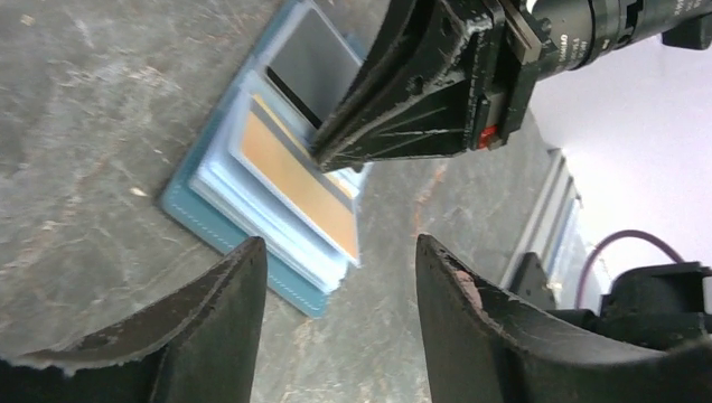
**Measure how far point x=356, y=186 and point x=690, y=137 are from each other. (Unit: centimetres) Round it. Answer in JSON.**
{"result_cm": 46}

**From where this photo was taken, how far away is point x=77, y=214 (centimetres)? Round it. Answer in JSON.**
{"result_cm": 18}

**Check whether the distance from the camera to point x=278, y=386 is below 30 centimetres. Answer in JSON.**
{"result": true}

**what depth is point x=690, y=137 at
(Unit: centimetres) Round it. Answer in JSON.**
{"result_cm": 55}

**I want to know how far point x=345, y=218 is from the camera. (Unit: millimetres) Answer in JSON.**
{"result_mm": 262}

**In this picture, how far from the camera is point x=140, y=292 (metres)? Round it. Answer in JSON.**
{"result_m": 0.19}

